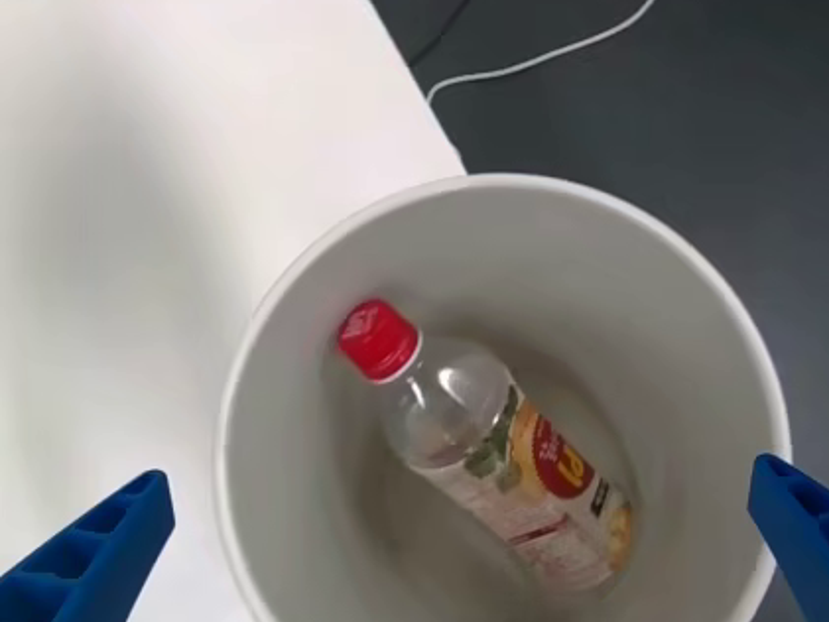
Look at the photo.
<question>With the bottle near x=461, y=420 in the right hand and the red cap near x=379, y=341 in the left, each pinched across its width, which hand has the smaller gap between its fingers, left arm or right arm?</question>
<answer>left arm</answer>
<question>For a close-range photo scan at the same distance, which of the bottle near x=461, y=420 or the red cap near x=379, y=341 would take fewer shots to cover completely?</question>
<answer>the red cap</answer>
